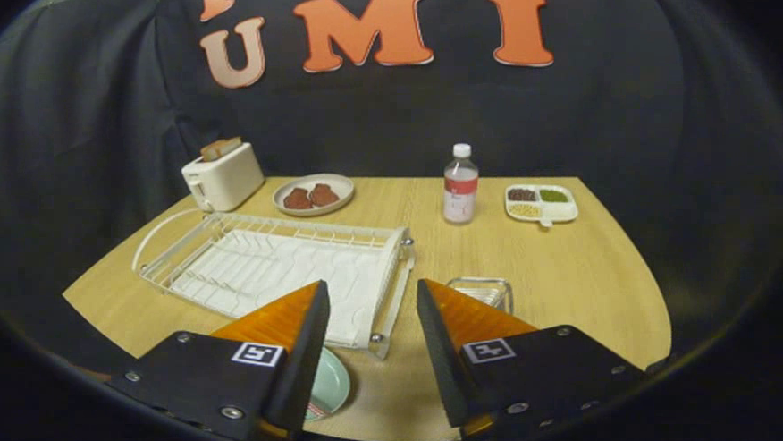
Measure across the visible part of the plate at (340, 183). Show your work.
Actual size ≈ 20.7 cm
Opposite edges: (274, 203), (353, 187)
Size in the image = √((353 - 274)² + (203 - 187)²) = 81 px
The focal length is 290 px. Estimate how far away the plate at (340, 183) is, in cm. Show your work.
Distance = focal length · actual size / size in the image = 290 · 20.7 / 81 = 74.1 cm
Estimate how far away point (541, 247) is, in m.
0.447
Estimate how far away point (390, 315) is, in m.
0.368
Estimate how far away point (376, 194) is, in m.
0.721
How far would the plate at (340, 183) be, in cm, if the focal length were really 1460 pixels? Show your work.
Distance = focal length · actual size / size in the image = 1460 · 20.7 / 81 = 373.1 cm
